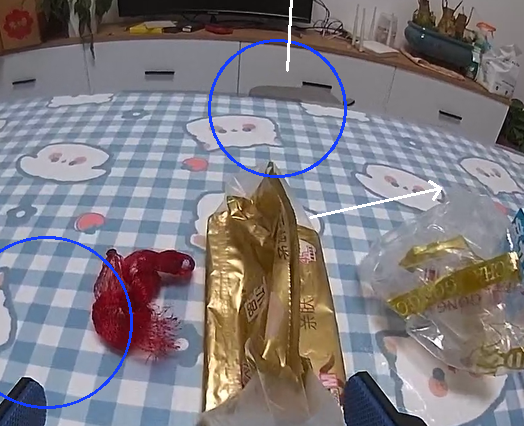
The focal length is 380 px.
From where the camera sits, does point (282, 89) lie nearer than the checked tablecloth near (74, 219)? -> no
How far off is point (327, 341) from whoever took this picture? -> 207 mm
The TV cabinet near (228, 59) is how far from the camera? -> 1282 mm
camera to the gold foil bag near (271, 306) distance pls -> 145 mm
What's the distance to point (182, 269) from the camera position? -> 239 mm
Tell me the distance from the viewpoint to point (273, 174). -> 233 mm
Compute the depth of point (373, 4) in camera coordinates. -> 1341 mm
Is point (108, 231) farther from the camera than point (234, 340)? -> yes
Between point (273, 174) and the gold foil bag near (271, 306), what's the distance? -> 106 mm
